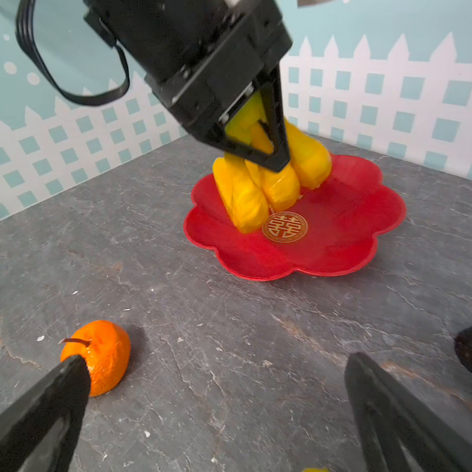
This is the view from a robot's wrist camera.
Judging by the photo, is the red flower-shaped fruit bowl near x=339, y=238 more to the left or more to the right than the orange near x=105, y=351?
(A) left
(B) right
B
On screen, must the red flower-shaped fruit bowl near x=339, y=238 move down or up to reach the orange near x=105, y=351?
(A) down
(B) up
A
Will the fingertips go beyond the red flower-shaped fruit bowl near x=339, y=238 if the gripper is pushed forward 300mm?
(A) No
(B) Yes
B
